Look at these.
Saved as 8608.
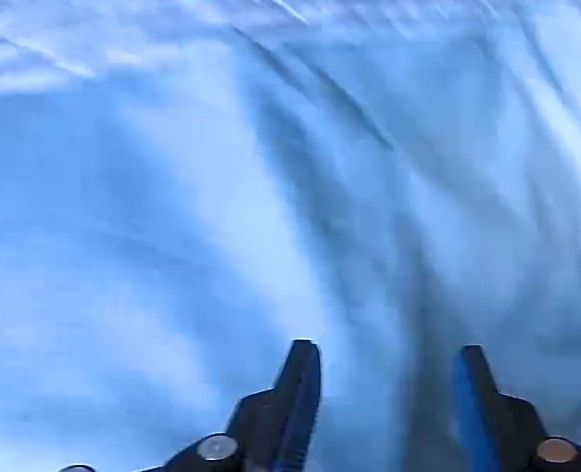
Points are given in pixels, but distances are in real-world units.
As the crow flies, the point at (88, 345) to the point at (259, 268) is 7.6 centimeters.
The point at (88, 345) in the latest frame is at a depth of 16.9 centimeters.
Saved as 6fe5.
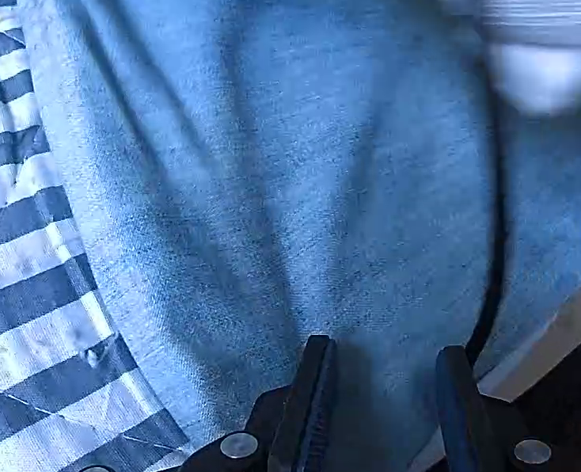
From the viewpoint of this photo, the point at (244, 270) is 12.5 centimeters away.
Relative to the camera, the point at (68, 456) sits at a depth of 9.1 centimeters.
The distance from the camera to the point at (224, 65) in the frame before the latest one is 23.4 centimeters.
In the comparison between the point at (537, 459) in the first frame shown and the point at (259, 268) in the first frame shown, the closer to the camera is the point at (537, 459) in the first frame shown.
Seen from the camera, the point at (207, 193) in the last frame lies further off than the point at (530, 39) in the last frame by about 3.9 centimeters.
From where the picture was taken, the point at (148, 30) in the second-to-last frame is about 23.1 centimeters away.
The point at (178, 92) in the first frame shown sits 22.0 centimeters from the camera.
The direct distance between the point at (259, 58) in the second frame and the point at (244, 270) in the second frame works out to 7.5 centimeters.
